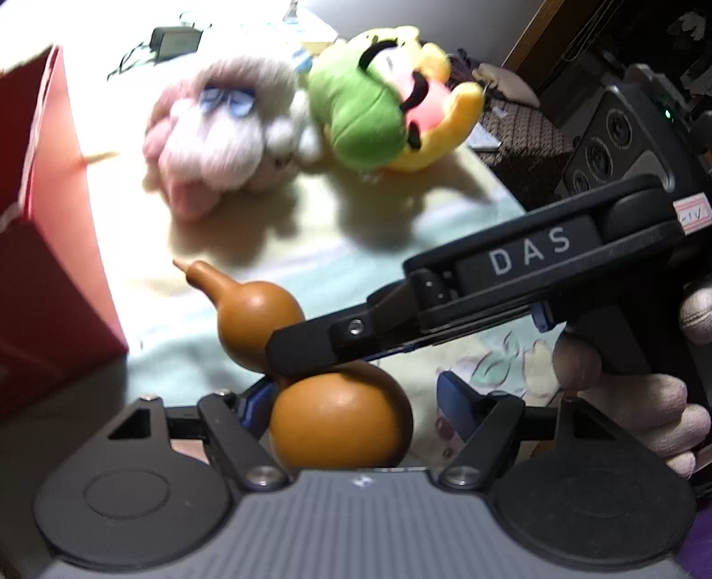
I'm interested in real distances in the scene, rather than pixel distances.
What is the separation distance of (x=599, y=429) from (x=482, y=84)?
0.983 m

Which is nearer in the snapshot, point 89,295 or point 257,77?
point 89,295

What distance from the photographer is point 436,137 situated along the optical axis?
0.283 metres

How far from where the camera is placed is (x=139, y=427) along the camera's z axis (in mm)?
78

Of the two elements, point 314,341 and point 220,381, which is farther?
point 220,381

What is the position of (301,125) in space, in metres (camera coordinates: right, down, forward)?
(-0.046, -0.138, 0.259)

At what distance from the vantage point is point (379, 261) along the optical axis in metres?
0.259

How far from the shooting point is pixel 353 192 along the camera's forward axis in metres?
0.288

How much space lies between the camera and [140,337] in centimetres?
17.8

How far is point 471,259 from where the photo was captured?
0.234ft

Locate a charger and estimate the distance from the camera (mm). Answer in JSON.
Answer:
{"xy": [173, 37], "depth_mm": 299}

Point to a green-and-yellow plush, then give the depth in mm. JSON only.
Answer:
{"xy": [378, 105], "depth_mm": 207}

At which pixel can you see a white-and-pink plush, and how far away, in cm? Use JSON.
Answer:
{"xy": [218, 128], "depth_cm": 18.1}

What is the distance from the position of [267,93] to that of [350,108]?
5.7cm

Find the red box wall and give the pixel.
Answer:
(45, 264)

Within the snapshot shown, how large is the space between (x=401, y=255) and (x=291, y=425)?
0.188 meters

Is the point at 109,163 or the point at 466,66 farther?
the point at 466,66

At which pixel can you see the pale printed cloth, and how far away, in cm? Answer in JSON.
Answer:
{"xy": [309, 237], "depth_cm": 25.1}

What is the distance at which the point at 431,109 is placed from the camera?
276 mm

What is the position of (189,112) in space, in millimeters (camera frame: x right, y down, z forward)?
(-111, -117, 183)

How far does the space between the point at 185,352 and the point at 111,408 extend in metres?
0.061

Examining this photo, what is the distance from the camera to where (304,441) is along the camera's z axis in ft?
0.336
